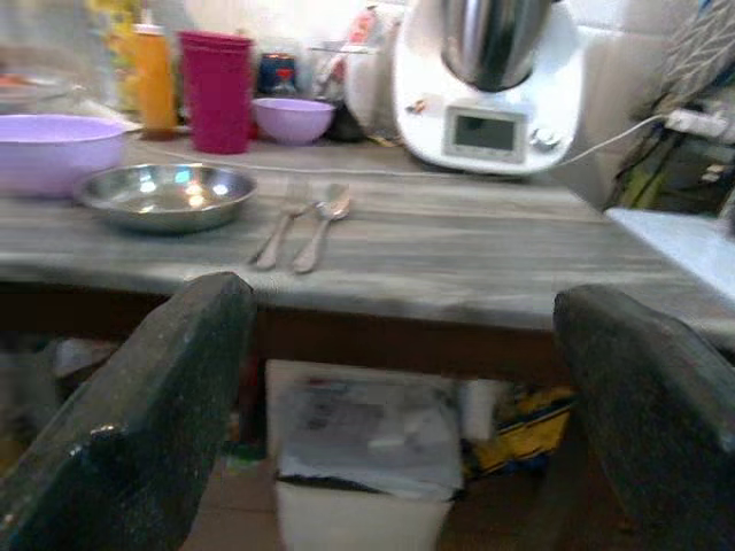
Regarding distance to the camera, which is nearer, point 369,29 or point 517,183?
point 517,183

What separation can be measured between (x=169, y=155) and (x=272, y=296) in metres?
0.397

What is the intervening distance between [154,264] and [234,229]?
85 mm

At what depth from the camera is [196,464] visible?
0.071 meters

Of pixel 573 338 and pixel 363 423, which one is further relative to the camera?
pixel 363 423

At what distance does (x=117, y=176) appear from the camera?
41.0 centimetres

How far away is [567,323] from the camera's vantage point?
0.097 metres

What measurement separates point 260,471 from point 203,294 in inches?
41.60

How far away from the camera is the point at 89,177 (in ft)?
1.316

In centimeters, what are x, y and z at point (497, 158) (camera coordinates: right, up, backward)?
(19.0, 16.2, -68.8)

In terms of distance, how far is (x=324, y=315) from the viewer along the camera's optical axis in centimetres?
33.4

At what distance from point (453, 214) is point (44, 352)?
86.3cm

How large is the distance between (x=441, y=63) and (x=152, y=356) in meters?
0.750

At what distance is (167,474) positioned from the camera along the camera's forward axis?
0.207 ft

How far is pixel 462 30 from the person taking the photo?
2.227 feet

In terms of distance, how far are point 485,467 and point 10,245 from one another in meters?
1.024

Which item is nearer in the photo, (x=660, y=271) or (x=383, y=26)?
(x=660, y=271)

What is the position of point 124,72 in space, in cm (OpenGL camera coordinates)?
(-44.8, 35.7, -84.8)

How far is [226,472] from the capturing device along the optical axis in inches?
39.49

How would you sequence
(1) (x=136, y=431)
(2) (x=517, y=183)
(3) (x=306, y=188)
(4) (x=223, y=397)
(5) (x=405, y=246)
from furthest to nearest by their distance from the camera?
1. (2) (x=517, y=183)
2. (3) (x=306, y=188)
3. (5) (x=405, y=246)
4. (4) (x=223, y=397)
5. (1) (x=136, y=431)

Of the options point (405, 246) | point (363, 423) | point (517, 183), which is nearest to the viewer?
point (405, 246)

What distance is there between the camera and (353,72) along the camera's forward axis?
0.848 metres

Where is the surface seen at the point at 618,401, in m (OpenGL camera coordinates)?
(0.042, -0.022, -0.078)
